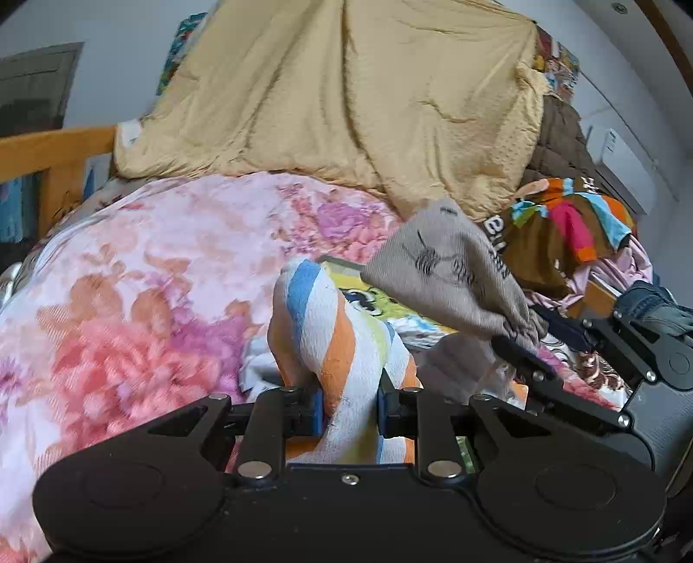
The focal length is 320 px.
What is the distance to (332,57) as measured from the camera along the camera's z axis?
0.833 m

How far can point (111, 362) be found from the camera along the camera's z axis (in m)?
0.184

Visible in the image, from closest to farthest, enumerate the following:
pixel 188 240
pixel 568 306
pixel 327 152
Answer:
pixel 188 240, pixel 568 306, pixel 327 152

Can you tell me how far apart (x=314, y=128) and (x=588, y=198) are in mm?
773

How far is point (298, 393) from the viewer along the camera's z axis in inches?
4.15

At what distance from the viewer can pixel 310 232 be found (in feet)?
2.223

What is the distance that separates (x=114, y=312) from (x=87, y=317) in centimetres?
2.7

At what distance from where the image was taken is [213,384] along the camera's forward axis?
0.805 ft

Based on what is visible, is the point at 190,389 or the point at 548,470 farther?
the point at 190,389

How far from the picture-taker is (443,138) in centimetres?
97.3

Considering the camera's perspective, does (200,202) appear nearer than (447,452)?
No

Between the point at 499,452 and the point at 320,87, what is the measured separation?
1020mm

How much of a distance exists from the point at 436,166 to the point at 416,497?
1053 mm

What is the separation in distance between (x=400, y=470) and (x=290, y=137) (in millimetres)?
851

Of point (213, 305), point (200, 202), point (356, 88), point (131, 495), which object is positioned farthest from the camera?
point (356, 88)

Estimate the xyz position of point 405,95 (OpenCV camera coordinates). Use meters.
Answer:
(0.185, -0.696, 0.941)

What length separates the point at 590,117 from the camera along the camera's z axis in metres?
1.265

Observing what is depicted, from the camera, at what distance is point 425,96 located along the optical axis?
3.149ft

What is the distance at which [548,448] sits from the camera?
6.0cm

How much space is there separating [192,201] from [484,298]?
1.567 feet

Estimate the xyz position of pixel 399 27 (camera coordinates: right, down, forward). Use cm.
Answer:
(17.9, -100.8, 88.0)

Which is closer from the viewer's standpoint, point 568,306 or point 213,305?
point 213,305

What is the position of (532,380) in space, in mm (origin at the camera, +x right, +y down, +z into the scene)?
(109, 49, 168)
